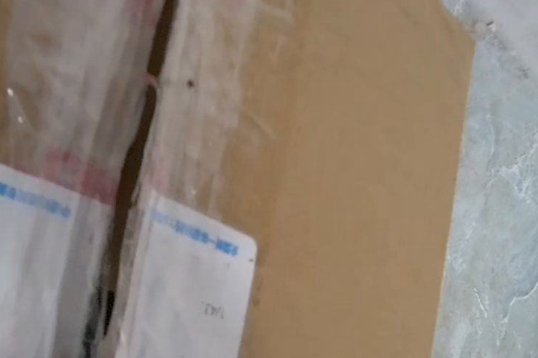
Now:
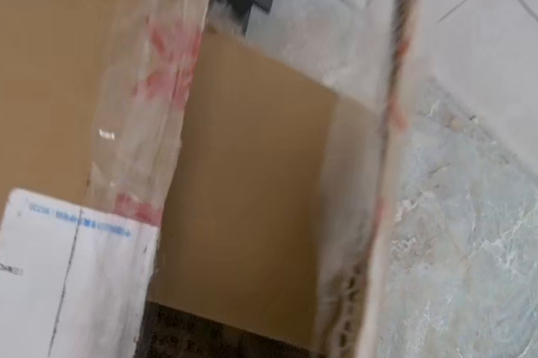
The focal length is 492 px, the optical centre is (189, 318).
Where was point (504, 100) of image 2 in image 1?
[529, 2]
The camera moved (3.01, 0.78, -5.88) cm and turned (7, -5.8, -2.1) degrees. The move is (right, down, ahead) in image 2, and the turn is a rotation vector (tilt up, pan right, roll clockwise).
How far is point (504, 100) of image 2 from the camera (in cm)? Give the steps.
Match in image 1: (529, 2)
Lens distortion: small, but non-square pixels can throw off triangulation
Estimated depth ≈ 44.2 cm
